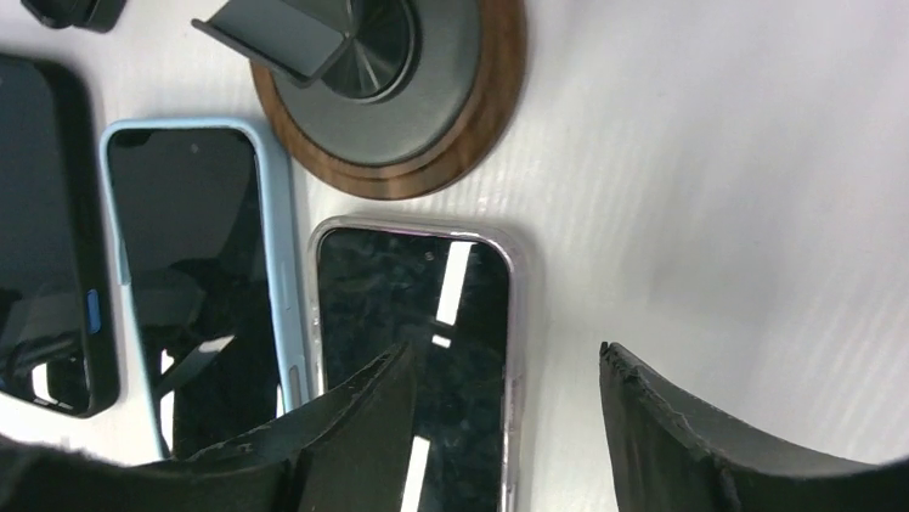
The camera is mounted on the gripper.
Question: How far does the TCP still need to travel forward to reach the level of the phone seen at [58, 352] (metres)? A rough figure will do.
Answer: Around 0.04 metres to go.

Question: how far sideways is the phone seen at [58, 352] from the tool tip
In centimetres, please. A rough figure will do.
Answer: 20 centimetres left or so.

